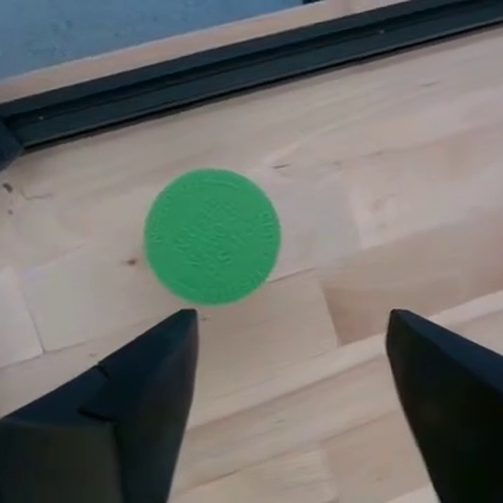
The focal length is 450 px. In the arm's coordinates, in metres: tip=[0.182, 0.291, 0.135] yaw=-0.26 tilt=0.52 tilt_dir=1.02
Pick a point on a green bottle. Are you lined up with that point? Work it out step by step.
Green bottle: pixel (213, 236)
Where the gripper would land: (232, 328)
Error right in the picture ≈ -0.016 m
Error up in the picture ≈ 0.030 m
Picture right, in the arm's axes = (cos(yaw), sin(yaw)) = (cos(-0.26), sin(-0.26)) = (0.966, -0.257)
Picture up, in the arm's axes = (-sin(yaw), cos(yaw)) = (0.257, 0.966)
Move = error right · picture right + error up · picture up = -0.016 · (0.966, -0.257) + 0.030 · (0.257, 0.966) = (-0.008, 0.033) m
Goal = tip + move = (0.182, 0.291) + (-0.008, 0.033) = (0.174, 0.324) m
Length of the move = √((-0.008)² + 0.033²) = 0.034 m
Lined up (within 0.02 m)? 0.034 ≥ 0.02, so no
